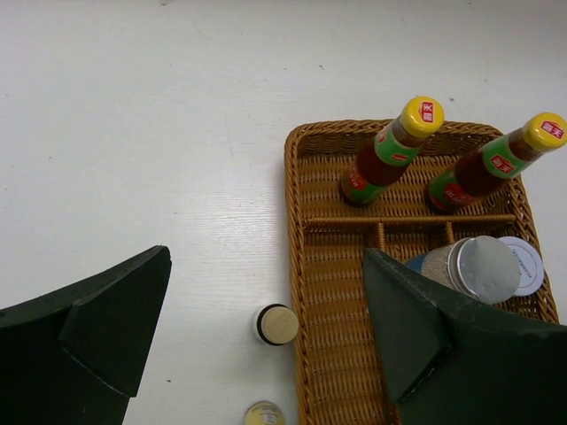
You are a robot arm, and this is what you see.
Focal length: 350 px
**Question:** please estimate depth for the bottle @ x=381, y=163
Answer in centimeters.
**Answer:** 33.9 centimeters

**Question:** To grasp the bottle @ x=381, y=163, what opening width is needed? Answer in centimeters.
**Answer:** 4.3 centimeters

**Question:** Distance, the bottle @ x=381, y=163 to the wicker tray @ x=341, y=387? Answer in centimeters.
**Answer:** 25.4 centimeters

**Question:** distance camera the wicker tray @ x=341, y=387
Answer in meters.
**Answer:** 0.393 meters

